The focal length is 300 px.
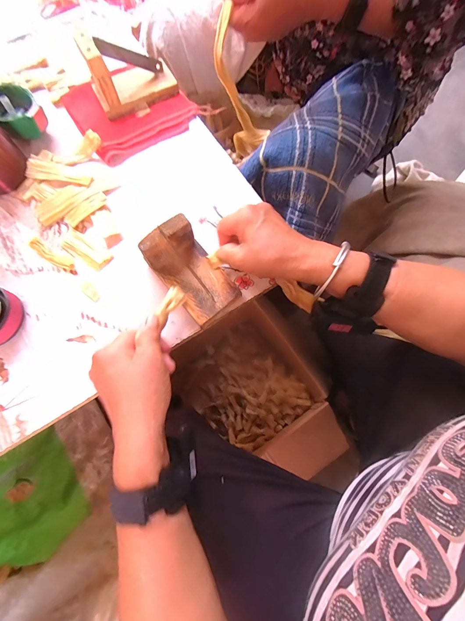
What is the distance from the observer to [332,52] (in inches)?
19.42

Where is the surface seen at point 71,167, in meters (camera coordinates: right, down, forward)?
(-0.214, -0.190, 0.398)

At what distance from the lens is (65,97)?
43.4 cm

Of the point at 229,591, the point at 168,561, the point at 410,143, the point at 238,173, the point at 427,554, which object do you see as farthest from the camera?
the point at 410,143

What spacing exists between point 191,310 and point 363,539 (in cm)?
24.7

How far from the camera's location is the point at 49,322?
35.2 centimetres

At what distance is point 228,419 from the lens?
0.70 m

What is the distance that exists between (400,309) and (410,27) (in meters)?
0.36

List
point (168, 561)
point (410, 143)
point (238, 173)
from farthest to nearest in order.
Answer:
point (410, 143), point (238, 173), point (168, 561)

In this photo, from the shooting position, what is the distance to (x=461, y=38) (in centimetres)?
38.5

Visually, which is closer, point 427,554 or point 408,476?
point 427,554

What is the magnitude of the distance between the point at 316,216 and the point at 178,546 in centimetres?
45.7

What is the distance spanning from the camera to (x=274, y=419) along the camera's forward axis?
665 millimetres

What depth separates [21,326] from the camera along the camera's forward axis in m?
0.35

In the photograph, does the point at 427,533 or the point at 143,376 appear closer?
the point at 427,533

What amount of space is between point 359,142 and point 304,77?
7.74 inches

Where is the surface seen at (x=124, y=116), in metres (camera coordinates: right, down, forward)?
(-0.154, -0.278, 0.429)

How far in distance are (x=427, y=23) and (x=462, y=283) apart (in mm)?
343

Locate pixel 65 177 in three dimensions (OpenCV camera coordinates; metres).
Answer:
(-0.220, -0.175, 0.395)

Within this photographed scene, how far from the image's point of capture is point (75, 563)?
54.3 centimetres

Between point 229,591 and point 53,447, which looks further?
point 53,447

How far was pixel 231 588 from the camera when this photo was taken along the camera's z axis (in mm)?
310

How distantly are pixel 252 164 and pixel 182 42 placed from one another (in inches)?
13.08
